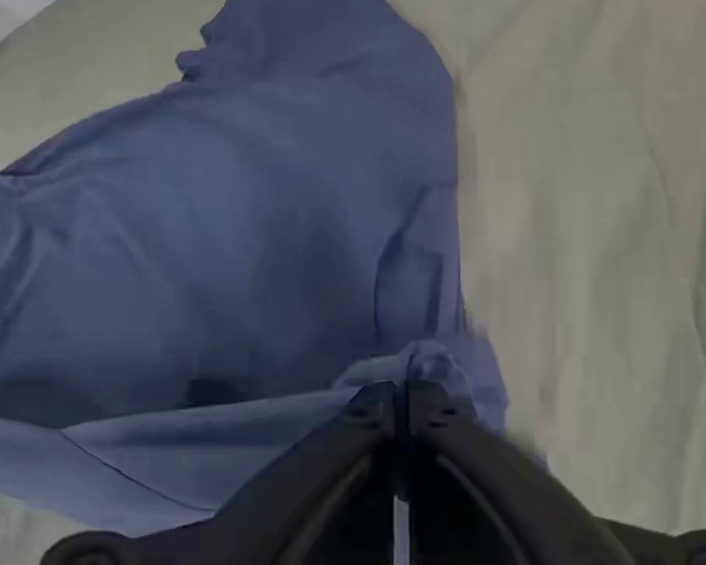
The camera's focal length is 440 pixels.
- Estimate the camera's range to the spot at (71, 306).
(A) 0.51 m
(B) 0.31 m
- (B) 0.31 m
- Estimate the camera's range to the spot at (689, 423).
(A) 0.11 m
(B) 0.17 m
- (B) 0.17 m
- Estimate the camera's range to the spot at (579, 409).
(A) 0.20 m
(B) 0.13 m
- (A) 0.20 m
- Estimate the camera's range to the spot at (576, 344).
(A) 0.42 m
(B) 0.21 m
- (B) 0.21 m
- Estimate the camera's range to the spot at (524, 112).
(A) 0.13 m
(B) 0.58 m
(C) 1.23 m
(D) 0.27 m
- (D) 0.27 m
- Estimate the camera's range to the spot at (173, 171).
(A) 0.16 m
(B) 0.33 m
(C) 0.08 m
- (B) 0.33 m
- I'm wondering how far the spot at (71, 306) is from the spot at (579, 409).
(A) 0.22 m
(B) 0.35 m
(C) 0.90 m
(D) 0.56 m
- (B) 0.35 m
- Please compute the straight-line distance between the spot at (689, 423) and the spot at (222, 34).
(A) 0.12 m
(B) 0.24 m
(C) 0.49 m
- (C) 0.49 m
